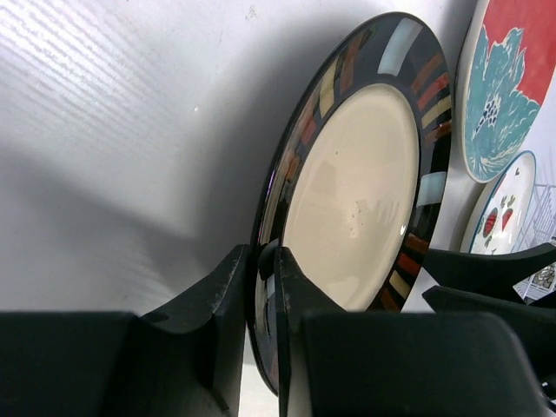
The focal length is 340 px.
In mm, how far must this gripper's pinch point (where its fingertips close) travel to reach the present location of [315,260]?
71

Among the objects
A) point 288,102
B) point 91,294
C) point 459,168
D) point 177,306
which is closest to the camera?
point 177,306

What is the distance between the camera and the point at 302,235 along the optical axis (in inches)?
7.68

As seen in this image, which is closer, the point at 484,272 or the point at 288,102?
the point at 288,102

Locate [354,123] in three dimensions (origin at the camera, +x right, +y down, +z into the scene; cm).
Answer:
(4.5, -5.0, 18.9)

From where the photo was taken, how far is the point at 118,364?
33 mm

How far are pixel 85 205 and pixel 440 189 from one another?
0.256 meters

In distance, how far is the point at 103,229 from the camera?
0.423ft

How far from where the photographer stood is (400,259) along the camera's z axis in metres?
0.272

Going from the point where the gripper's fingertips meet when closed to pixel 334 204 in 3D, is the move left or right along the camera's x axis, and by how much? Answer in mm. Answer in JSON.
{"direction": "right", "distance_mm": 41}

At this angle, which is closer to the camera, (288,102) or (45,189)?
(45,189)

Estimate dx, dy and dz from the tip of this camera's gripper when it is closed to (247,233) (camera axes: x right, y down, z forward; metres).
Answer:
(-0.009, -0.007, 0.028)

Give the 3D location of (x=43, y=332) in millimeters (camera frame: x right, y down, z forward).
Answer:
(-23, 12, 33)

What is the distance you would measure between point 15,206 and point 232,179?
8.4 cm

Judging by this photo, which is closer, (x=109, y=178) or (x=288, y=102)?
(x=109, y=178)

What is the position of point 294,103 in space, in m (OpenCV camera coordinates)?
(0.010, -0.055, 0.171)

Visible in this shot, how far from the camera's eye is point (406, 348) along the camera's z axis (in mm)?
32

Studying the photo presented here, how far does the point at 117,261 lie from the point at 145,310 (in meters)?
0.030

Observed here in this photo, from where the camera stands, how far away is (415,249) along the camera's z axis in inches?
10.87

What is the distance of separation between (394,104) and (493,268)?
20.5 centimetres

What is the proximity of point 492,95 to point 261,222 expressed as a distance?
30.1cm

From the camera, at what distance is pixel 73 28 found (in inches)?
4.09

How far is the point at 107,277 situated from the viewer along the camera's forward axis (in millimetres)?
136

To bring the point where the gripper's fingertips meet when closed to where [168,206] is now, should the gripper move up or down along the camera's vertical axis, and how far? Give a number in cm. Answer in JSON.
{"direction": "up", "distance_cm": 2.0}

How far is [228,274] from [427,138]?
20.0 centimetres

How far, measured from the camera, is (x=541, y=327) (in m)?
0.214

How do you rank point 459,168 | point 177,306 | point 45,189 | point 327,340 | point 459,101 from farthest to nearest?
point 459,168 > point 459,101 > point 45,189 > point 177,306 > point 327,340
